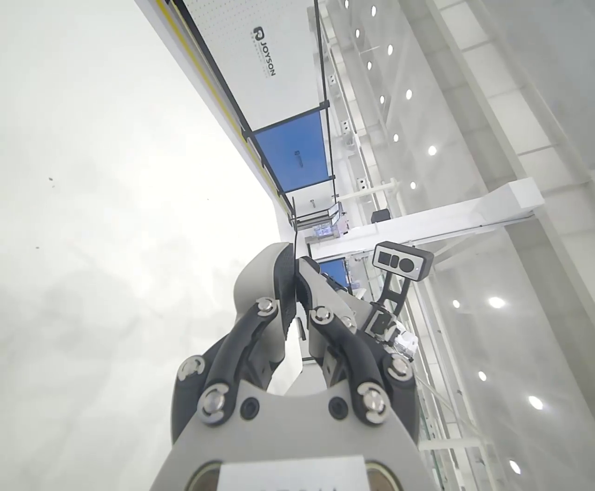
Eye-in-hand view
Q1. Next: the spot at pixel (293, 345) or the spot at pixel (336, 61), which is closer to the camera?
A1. the spot at pixel (293, 345)

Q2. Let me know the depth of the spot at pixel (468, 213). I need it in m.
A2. 3.32 meters

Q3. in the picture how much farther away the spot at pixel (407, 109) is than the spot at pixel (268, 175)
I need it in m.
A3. 1.73 meters

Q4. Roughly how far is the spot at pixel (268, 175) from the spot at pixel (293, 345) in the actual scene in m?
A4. 3.04 meters

